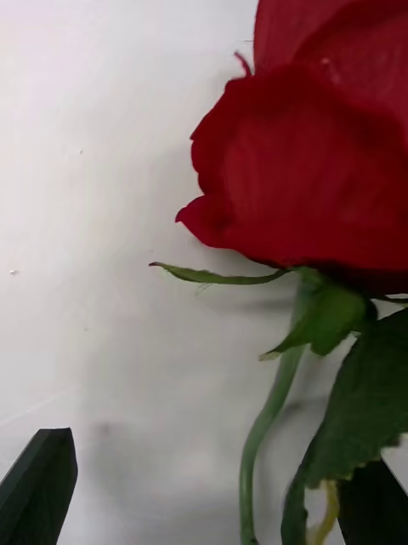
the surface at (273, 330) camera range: 11.8 centimetres
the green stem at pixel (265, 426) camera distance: 11.6 centimetres
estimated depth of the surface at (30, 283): 12.2 centimetres
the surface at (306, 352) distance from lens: 11.7 centimetres
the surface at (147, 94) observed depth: 12.4 centimetres
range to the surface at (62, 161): 12.4 centimetres
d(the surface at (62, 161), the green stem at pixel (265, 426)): 12.1 centimetres
